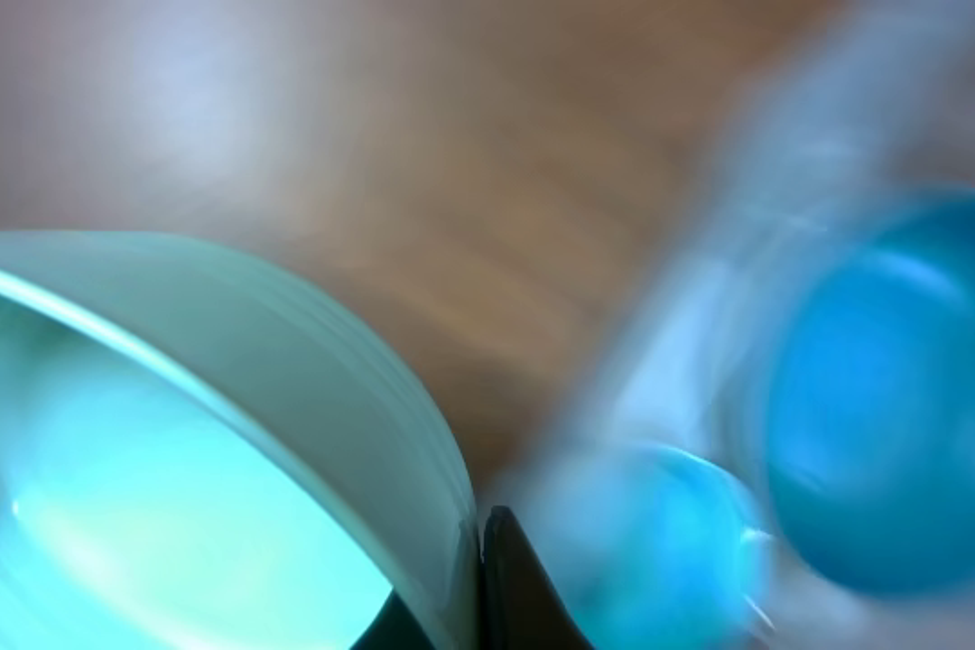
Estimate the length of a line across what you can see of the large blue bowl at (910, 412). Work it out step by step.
True size ≈ 20.0 cm
Edge pixels: (910, 208), (910, 593)
Size in the image = 593 - 208 = 385 px
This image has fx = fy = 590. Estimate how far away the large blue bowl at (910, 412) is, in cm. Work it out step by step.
Depth = focal length · true size / size in the image = 590 · 20.0 / 385 = 30.6 cm
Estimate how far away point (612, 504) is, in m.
0.330
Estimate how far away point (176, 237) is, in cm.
28.6
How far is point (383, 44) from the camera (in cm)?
29.9
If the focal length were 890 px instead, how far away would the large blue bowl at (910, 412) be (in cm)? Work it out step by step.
Depth = focal length · true size / size in the image = 890 · 20.0 / 385 = 46.2 cm
